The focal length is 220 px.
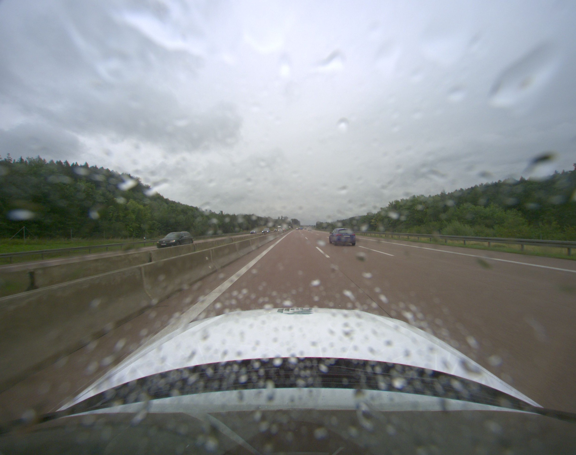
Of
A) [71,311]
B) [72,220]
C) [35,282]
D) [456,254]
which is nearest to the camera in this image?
[71,311]

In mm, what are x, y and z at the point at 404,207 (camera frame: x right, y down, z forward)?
(39354, -6367, 75405)

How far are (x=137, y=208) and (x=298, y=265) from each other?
2111 inches

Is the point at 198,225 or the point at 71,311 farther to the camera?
the point at 198,225

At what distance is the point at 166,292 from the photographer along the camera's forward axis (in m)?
4.86

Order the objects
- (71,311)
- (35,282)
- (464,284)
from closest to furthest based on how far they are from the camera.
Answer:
(71,311) < (35,282) < (464,284)

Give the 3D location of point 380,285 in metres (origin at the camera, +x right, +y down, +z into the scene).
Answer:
(2.28, 1.52, 5.57)

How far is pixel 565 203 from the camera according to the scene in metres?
37.6

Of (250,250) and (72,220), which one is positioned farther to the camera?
(72,220)

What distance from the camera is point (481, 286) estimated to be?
5393 millimetres

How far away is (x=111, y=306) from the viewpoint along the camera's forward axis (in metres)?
3.53

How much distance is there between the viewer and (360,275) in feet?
22.3

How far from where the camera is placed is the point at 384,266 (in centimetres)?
819

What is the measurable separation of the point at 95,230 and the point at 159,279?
44.9 metres

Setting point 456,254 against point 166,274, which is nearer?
point 166,274

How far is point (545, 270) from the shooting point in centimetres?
710

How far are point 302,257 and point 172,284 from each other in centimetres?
671

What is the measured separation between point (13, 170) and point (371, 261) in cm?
4320

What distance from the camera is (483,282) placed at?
5736 mm

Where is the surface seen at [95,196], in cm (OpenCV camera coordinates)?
(-3348, -491, 3662)

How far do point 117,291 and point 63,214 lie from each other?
141 feet

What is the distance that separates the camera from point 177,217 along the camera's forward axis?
78.4 metres

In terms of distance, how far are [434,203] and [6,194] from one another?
86863 mm
